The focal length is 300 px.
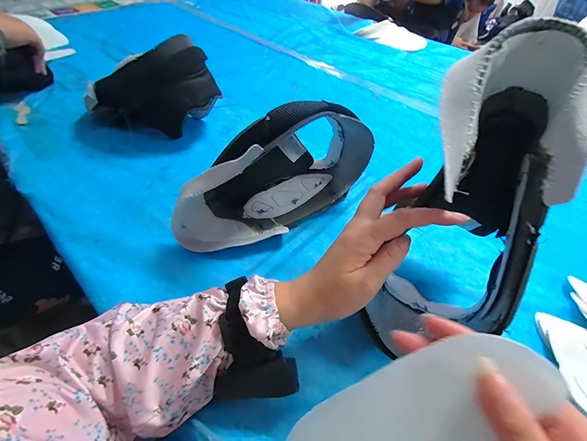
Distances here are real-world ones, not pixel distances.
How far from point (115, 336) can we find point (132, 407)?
5.7 centimetres

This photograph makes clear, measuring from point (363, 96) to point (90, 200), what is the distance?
0.58 meters

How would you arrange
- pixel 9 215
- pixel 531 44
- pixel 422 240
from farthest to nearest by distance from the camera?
pixel 9 215 > pixel 422 240 > pixel 531 44

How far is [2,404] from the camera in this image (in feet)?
0.65

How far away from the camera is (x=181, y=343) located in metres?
0.25

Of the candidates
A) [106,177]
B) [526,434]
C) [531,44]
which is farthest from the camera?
[106,177]

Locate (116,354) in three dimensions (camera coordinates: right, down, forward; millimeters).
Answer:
(-144, 109, 246)

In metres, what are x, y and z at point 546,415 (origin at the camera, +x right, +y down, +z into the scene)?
(0.132, 0.102, 0.158)

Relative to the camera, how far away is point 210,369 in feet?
0.83

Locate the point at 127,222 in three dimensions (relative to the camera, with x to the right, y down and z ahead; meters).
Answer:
(-0.232, 0.002, 0.420)

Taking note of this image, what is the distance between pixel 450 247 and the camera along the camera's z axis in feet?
1.36

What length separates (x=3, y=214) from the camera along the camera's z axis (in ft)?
1.98

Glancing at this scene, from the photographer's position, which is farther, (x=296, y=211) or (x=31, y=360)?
(x=296, y=211)

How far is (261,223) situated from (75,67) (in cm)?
80.1

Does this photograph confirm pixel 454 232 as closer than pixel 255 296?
No

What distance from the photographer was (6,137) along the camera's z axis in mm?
545

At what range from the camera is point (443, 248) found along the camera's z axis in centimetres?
41.5

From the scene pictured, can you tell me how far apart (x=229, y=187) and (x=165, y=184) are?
0.452ft

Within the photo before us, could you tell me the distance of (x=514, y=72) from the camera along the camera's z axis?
23.6cm

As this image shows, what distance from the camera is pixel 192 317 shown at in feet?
0.86

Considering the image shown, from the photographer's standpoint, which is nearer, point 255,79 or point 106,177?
point 106,177

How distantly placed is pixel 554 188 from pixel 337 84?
62.3 cm
